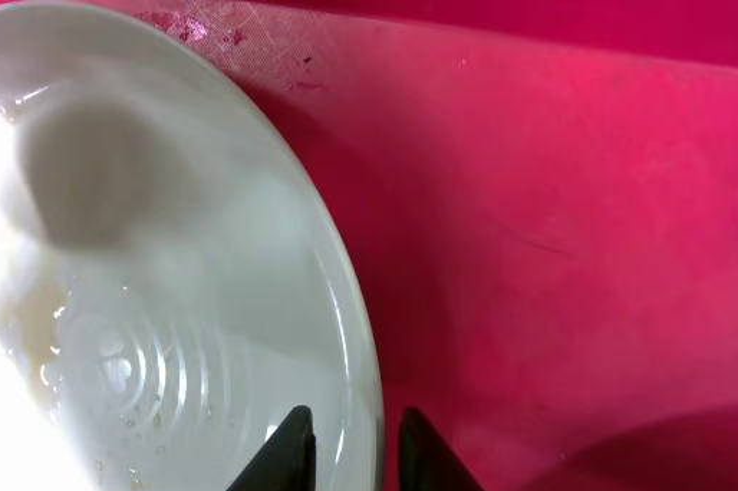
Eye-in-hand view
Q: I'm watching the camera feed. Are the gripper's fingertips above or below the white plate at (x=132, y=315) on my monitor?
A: In the frame, the gripper's fingertips are below the white plate at (x=132, y=315).
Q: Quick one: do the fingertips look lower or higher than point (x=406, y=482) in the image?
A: In the image, the fingertips appear higher than point (x=406, y=482).
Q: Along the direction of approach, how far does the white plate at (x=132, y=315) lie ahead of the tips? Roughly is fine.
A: I'd say 0.04 m.
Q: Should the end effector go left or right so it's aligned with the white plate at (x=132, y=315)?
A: I'm going with left.
